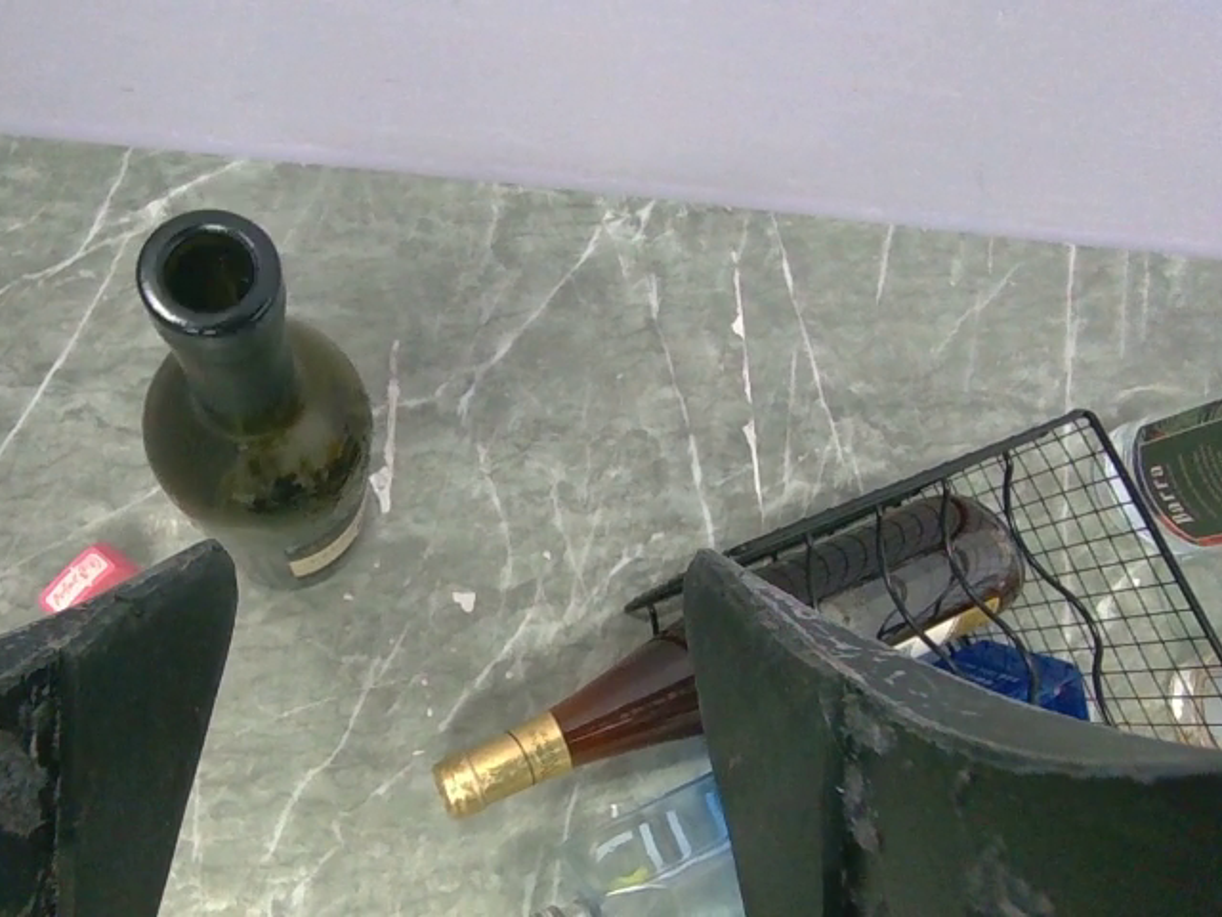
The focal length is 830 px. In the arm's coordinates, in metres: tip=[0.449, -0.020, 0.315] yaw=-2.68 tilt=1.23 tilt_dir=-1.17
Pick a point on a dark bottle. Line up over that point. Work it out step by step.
Dark bottle: at (258, 421)
Going straight down, the gripper lands at: (375, 687)
Gap right in the picture ≈ -0.047 m
Gap up in the picture ≈ 0.057 m
Picture right, in the arm's axes = (cos(yaw), sin(yaw)) = (cos(-2.68), sin(-2.68)) = (-0.895, -0.445)
Picture up, in the arm's axes = (-sin(yaw), cos(yaw)) = (0.445, -0.895)
Move = gap right × picture right + gap up × picture up = -0.047 × (-0.895, -0.445) + 0.057 × (0.445, -0.895) = (0.067, -0.030) m
Goal = tip + move = (0.449, -0.020) + (0.067, -0.030) = (0.516, -0.050) m
Distance to move = √(0.067² + (-0.030)²) = 0.073 m
Lined up before moving (within 0.02 m)? 0.073 ≥ 0.02, so no
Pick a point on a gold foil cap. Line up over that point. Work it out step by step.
Gold foil cap: at (518, 759)
Going straight down, the gripper lands at: (375, 687)
Gap right in the picture ≈ 0.066 m
Gap up in the picture ≈ -0.034 m
Picture right, in the arm's axes = (cos(yaw), sin(yaw)) = (cos(-2.68), sin(-2.68)) = (-0.895, -0.445)
Picture up, in the arm's axes = (-sin(yaw), cos(yaw)) = (0.445, -0.895)
Move = gap right × picture right + gap up × picture up = 0.066 × (-0.895, -0.445) + (-0.034) × (0.445, -0.895) = (-0.074, 0.001) m
Goal = tip + move = (0.449, -0.020) + (-0.074, 0.001) = (0.375, -0.019) m
Distance to move = √((-0.074)² + 0.001²) = 0.074 m
Lined up before moving (within 0.02 m)? 0.074 ≥ 0.02, so no
